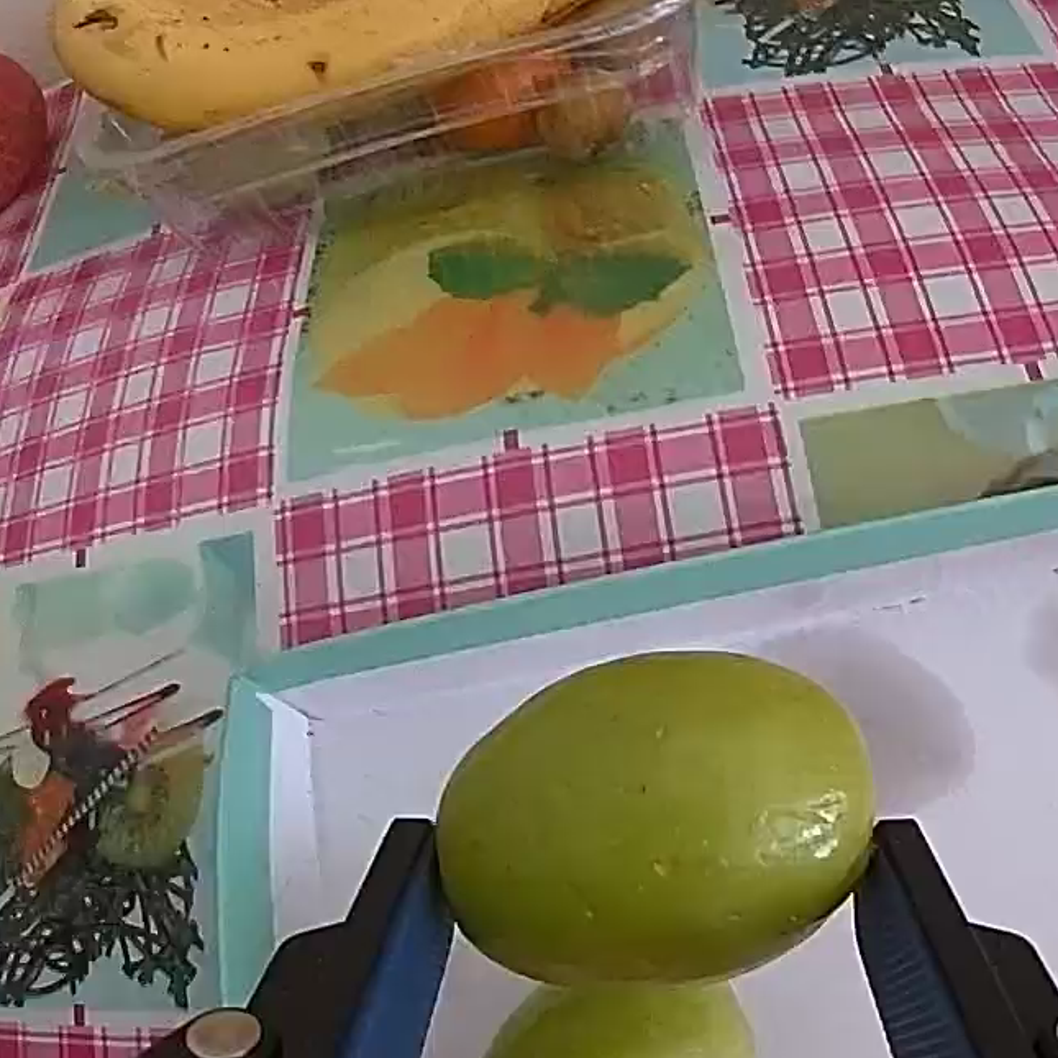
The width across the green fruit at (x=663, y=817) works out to 4.9 cm.
